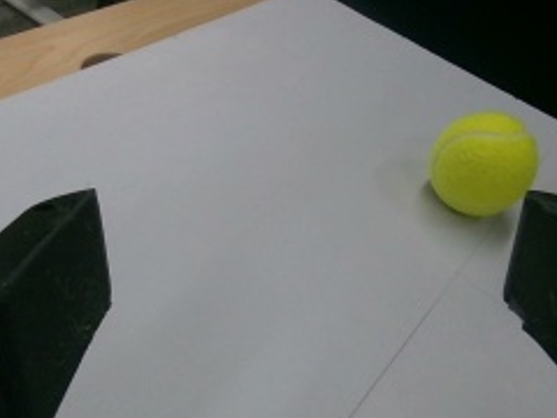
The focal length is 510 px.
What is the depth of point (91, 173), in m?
0.307
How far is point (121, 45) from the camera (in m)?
0.445
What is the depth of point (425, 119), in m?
0.423
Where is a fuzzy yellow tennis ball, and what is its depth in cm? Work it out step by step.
Location: (486, 152)
Opposite edges: (430, 163), (537, 163)
Span in the image = 537 - 430 = 107 px
Actual span: about 6.4 cm
Distance from the camera = focal length * actual span / span in the image = 510 * 6.4 / 107 = 30.5 cm
